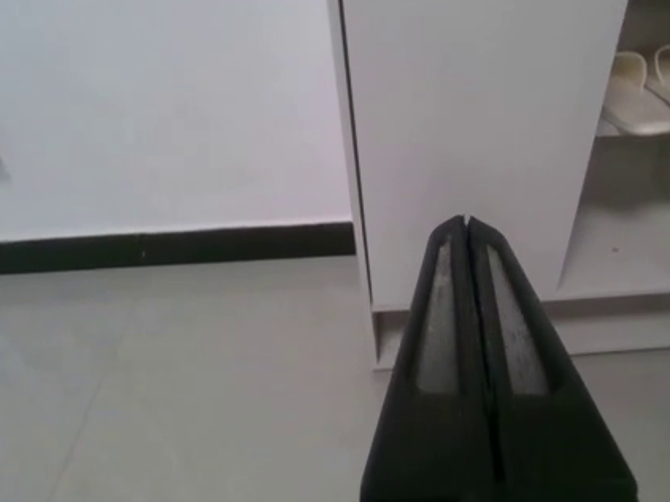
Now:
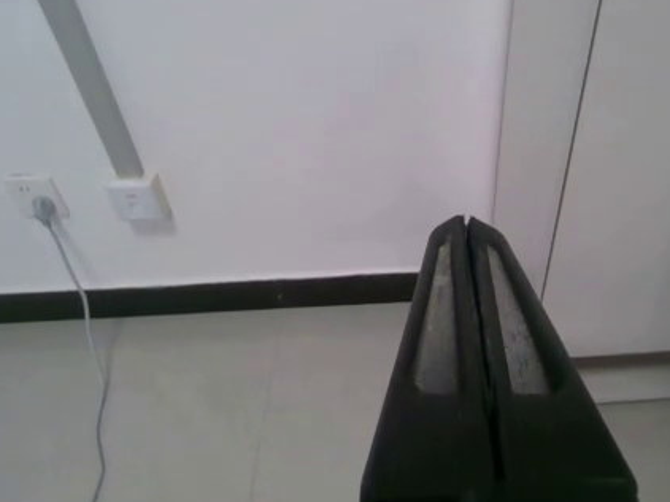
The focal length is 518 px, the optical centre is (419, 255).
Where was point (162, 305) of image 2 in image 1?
[9, 262]
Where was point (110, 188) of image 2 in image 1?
out of view
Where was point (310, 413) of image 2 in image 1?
[149, 374]
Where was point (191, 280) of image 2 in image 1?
[37, 234]
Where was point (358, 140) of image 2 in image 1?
[187, 71]
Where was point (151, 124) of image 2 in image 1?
out of view
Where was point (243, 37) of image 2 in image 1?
out of view
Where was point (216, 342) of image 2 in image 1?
[64, 300]
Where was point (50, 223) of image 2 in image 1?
out of view
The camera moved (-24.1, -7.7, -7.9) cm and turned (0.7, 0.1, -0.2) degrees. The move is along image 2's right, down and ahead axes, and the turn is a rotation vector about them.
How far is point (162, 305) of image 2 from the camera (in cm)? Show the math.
Match in image 1: (9, 262)
Lens distortion: small
With the camera's turn undone = (9, 262) rotated by (-0.7, -0.1, 0.2) degrees = (7, 267)
Parallax in x = 7 − 162 = -155 px
Pixels from centre = 7 − 419 = -412 px
Depth = (focal length × move right − pixels from centre × move ahead) / parallax = (518 × (-24.1) − (-412) × (-7.9)) / (-155) = (-12483.8 − 3254.8) / (-155) = -15738.6 / (-155) = 101.5 cm
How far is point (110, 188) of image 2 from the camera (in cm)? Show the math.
Match in image 1: out of view, so can't triangulate
Estimated depth ≈ 82.5 cm
